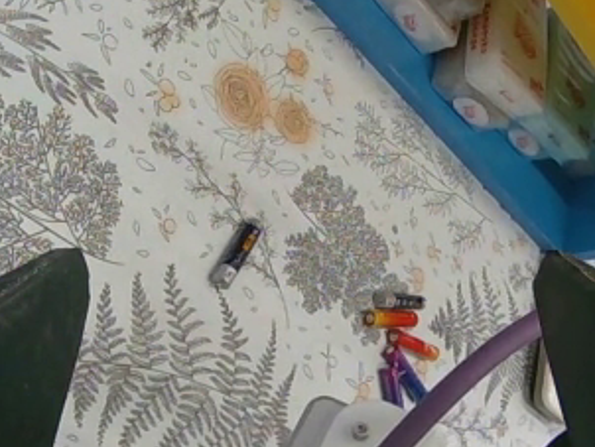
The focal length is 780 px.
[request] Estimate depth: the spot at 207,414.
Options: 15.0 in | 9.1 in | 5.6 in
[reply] 15.0 in
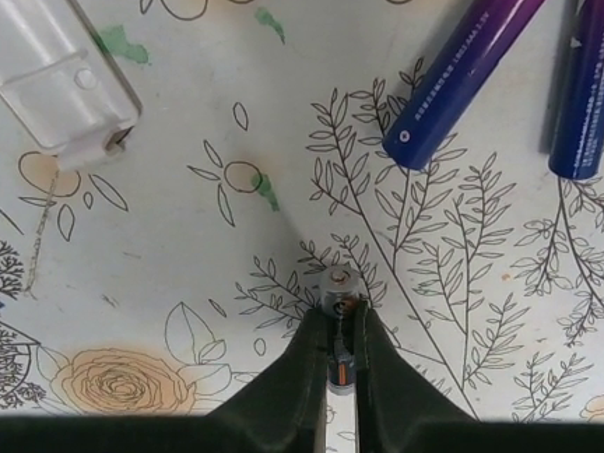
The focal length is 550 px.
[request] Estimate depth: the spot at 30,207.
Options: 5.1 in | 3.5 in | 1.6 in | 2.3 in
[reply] 5.1 in
